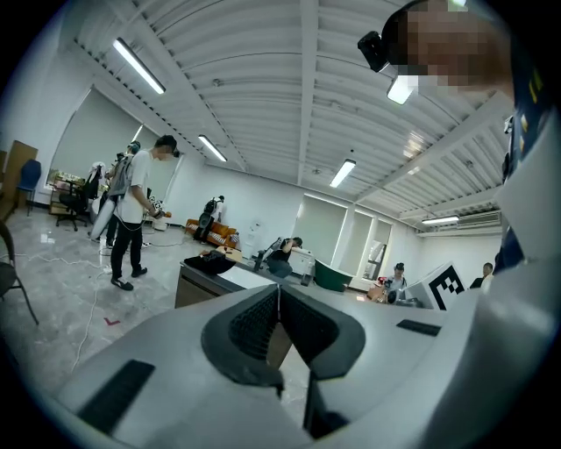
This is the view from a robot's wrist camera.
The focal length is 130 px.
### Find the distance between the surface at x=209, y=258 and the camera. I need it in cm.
86cm

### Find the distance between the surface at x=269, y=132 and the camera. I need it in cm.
236cm

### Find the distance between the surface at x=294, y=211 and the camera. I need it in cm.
429cm

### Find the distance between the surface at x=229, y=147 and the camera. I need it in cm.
308cm

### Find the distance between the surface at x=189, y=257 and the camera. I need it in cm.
244cm

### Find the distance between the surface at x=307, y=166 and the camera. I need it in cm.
320cm

